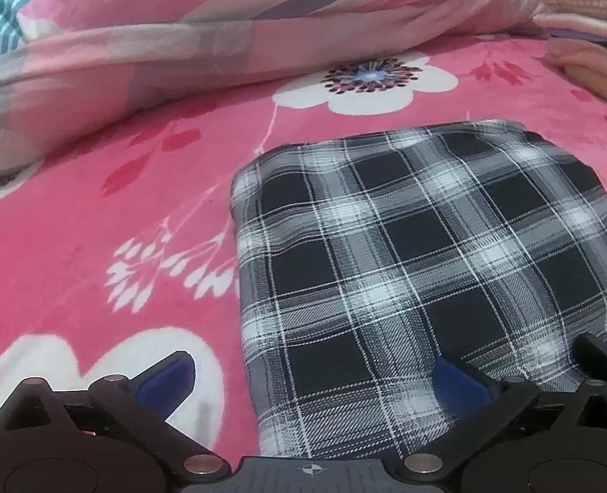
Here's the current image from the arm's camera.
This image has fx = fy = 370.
Depth comparison of the bedspread at (63, 240) and the spot at (370, 94): the farther is the spot at (370, 94).
From where the picture was taken, the spot at (351, 186) is about 22cm away.
Going straight from the spot at (204, 225) to the spot at (351, 186) covers 11cm.
In camera coordinates, the plaid garment at (412, 260) has a depth of 18cm.
The spot at (582, 93) appears at a camera distance of 41cm.
The photo places the spot at (592, 72) at a depth of 41cm.
Along the camera's viewing axis, the spot at (206, 65) is 42cm out.
The distance of the plaid garment at (412, 260) from the bedspread at (63, 240) is about 29cm.
